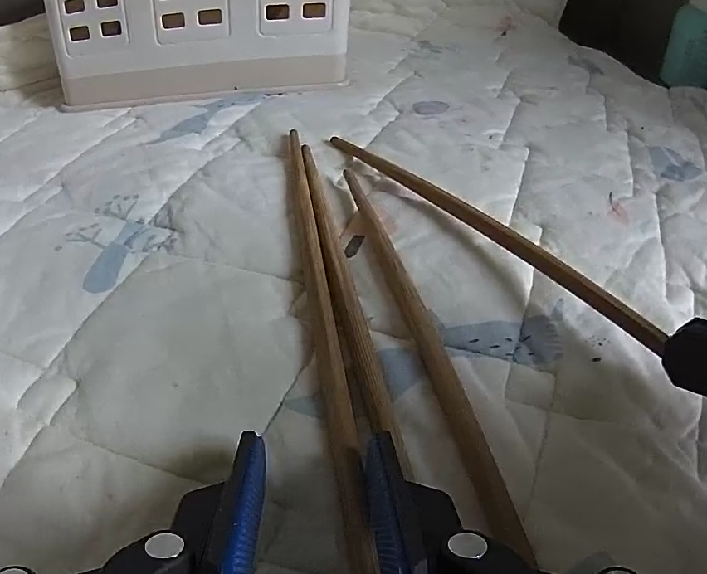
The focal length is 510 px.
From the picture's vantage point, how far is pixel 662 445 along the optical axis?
13.6 cm

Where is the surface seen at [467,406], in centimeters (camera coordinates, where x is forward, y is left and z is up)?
(14.0, -3.3, -3.3)

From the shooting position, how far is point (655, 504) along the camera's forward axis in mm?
121

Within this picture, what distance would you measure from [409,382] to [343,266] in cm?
5.2

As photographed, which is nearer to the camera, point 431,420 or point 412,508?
point 412,508

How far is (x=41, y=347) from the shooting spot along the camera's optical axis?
148 millimetres

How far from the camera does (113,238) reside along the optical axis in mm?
189

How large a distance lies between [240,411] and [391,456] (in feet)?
0.168

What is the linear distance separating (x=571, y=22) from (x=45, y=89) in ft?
1.790

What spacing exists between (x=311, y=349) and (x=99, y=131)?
0.203 metres

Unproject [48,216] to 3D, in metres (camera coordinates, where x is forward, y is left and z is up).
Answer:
(0.200, 0.136, 0.034)

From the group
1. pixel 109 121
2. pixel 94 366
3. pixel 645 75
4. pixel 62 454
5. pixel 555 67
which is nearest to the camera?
pixel 62 454

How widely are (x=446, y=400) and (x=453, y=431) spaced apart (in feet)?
0.033

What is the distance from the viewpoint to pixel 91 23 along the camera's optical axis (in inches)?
9.87

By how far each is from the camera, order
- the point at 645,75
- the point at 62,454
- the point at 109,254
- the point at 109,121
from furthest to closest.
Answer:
1. the point at 645,75
2. the point at 109,121
3. the point at 109,254
4. the point at 62,454

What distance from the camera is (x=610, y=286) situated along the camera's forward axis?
187mm

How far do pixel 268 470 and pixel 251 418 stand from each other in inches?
0.67

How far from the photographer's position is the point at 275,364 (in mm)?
151

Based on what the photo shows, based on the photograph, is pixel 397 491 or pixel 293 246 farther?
pixel 293 246

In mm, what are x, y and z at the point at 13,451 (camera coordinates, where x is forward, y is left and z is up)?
(119, 98, -47)

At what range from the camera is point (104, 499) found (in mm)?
114

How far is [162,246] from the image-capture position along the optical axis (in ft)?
0.614

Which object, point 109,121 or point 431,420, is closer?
point 431,420
